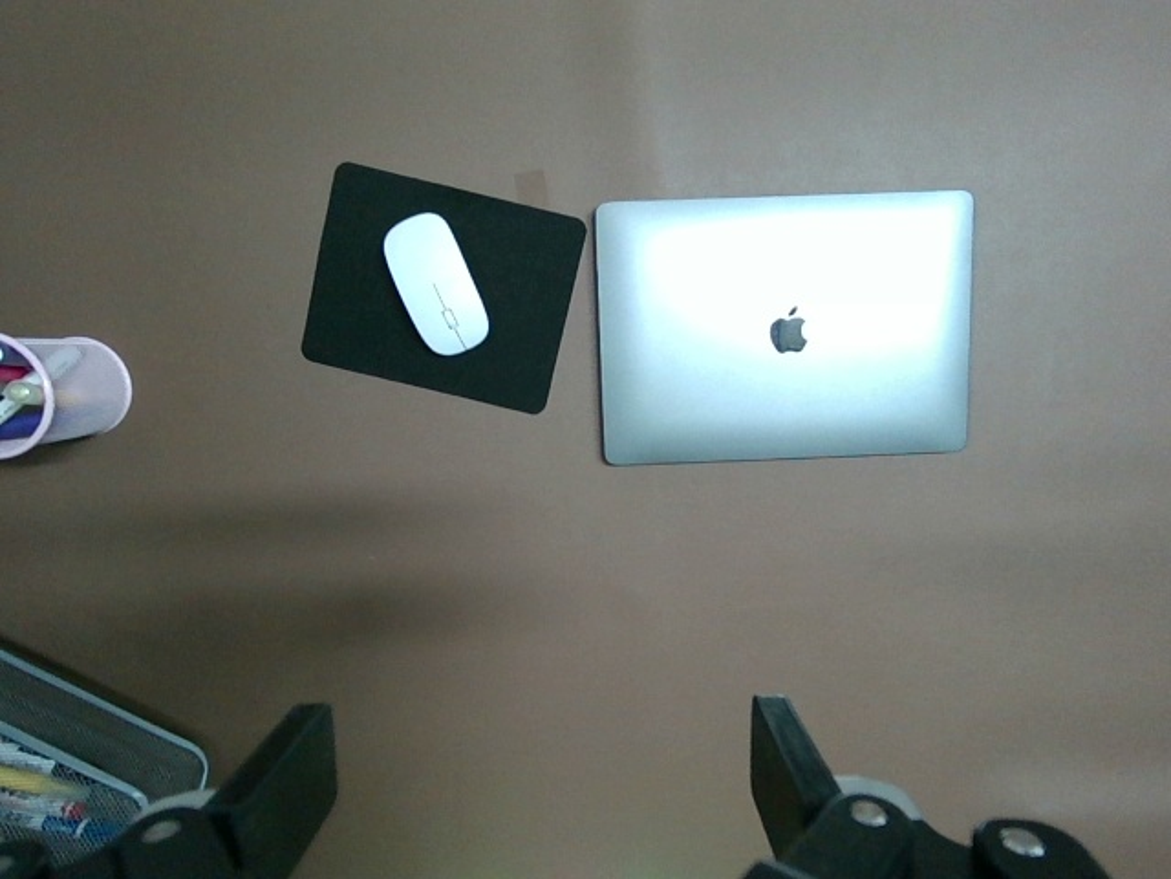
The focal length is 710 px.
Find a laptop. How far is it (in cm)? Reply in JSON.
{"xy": [787, 325], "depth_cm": 57.4}
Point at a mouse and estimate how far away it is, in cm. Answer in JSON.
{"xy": [421, 248], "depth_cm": 55.0}
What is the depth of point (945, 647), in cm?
61.7
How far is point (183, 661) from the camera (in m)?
0.61
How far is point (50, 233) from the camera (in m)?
0.57
